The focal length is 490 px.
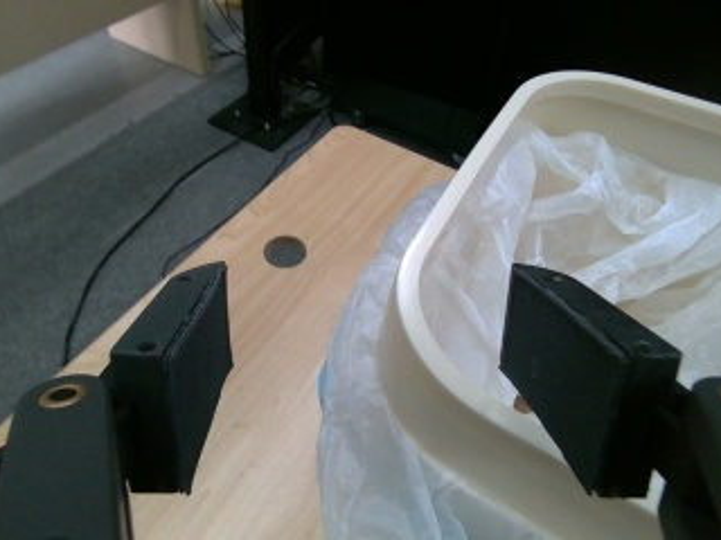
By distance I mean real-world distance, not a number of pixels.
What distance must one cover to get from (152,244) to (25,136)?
0.742 m

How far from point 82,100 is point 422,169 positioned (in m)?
1.685

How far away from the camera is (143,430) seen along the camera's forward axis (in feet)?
0.236

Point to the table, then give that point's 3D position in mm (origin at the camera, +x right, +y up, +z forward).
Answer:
(298, 338), at (-64, -70, 494)

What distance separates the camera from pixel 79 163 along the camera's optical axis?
1570 mm

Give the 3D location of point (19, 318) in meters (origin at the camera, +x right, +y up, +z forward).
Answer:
(-0.884, -0.125, 1.196)

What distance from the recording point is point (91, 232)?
4.559 feet

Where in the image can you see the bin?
[456, 372]

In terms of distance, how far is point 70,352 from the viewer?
1.153 m

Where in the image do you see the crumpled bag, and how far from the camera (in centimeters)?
(636, 237), 21.1 centimeters

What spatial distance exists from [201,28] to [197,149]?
22.83 inches

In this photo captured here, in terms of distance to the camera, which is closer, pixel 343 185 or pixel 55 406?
pixel 55 406

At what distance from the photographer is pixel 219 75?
6.438 feet

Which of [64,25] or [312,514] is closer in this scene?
[312,514]

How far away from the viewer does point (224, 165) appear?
161.7 centimetres

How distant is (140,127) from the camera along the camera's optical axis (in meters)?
1.712

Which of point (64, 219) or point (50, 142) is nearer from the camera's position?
point (64, 219)

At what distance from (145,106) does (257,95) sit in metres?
0.460

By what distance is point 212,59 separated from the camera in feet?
6.637

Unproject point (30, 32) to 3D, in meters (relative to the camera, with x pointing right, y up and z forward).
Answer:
(-0.927, 0.669, 1.297)
